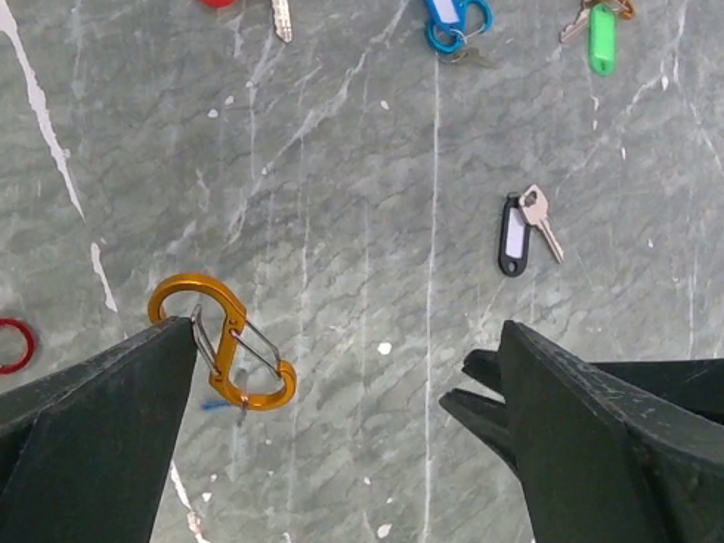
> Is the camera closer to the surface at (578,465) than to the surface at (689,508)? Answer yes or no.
No
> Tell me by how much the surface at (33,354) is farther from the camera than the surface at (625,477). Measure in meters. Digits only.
0.156
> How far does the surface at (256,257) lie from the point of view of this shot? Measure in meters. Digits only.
0.278
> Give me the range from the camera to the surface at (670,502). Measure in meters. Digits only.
0.070
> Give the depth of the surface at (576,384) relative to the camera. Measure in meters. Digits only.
0.101
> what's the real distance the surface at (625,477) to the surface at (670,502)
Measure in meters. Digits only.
0.009
